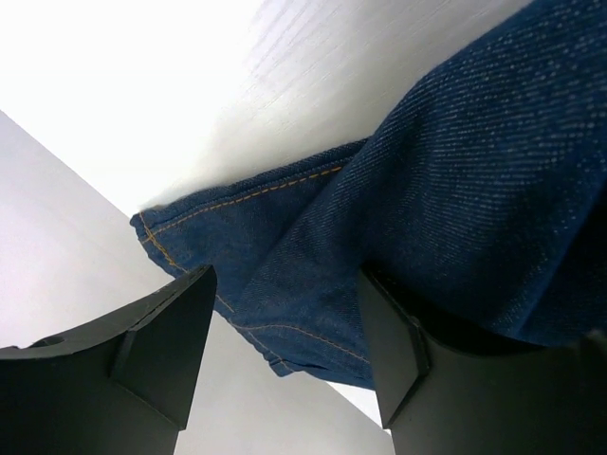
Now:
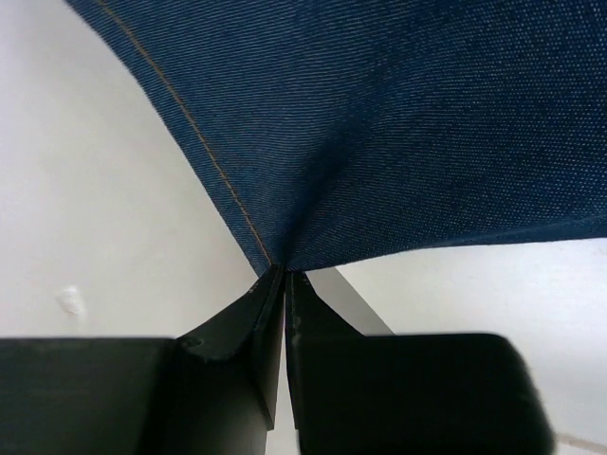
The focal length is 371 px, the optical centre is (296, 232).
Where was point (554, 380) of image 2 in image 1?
out of view
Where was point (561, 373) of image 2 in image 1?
out of view
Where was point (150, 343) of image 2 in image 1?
on the gripper
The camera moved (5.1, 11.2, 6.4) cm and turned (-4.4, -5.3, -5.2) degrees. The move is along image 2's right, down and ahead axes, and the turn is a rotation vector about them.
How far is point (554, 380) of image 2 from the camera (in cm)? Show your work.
In image 1: out of view, so can't triangulate
Depth ≈ 19.0 cm
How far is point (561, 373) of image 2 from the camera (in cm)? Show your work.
In image 1: out of view, so can't triangulate
Depth ≈ 18.2 cm
